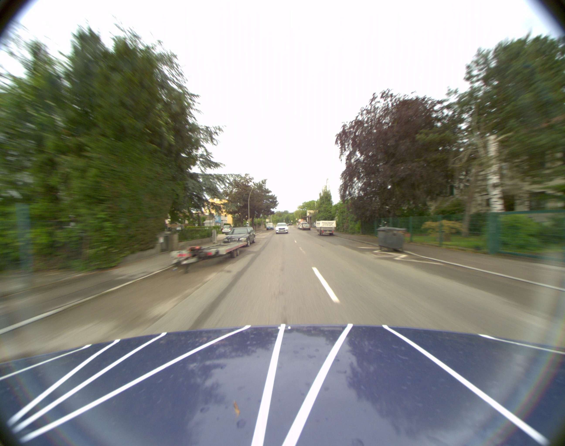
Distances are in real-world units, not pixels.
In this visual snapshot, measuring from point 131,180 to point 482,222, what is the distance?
22.1m

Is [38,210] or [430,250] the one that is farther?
[430,250]

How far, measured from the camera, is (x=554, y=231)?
7428mm

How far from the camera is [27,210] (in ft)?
24.4

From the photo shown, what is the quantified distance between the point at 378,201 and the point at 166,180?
52.8 feet

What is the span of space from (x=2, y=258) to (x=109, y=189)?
4.89 meters

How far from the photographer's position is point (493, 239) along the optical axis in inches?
310

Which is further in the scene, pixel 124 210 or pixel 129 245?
pixel 129 245

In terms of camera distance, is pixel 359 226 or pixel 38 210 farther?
pixel 359 226

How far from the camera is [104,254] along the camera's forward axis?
23.2 feet

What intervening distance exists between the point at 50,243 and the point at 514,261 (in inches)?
669

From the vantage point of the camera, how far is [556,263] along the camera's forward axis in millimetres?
6116

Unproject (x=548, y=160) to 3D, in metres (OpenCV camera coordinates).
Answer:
(15.40, -3.75, 11.51)

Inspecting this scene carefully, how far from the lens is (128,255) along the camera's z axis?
321 inches

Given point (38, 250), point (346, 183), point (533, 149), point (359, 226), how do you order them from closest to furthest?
1. point (38, 250)
2. point (533, 149)
3. point (346, 183)
4. point (359, 226)

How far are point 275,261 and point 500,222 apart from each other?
9.29 meters

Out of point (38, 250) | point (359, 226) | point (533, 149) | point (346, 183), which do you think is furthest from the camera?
point (359, 226)

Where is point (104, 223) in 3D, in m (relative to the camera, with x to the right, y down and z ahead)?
(-6.27, -0.06, 6.96)

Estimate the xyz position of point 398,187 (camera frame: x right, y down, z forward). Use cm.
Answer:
(967, -320, 1669)

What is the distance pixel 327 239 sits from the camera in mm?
19158

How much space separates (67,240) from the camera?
299 inches

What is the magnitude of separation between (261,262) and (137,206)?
5.62m

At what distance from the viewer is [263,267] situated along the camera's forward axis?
7.63 meters
